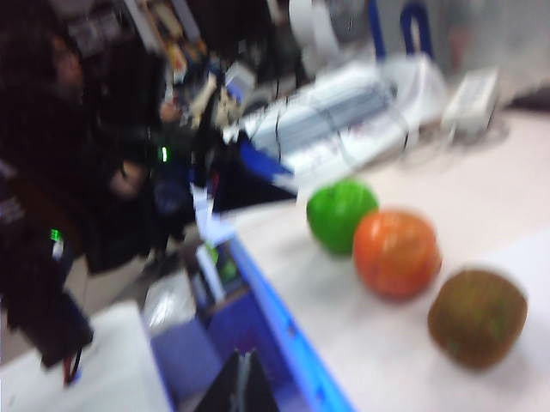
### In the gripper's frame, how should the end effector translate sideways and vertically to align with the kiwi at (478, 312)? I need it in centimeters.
13.5cm to the right; 11.2cm down

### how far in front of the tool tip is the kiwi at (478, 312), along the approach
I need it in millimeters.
121mm

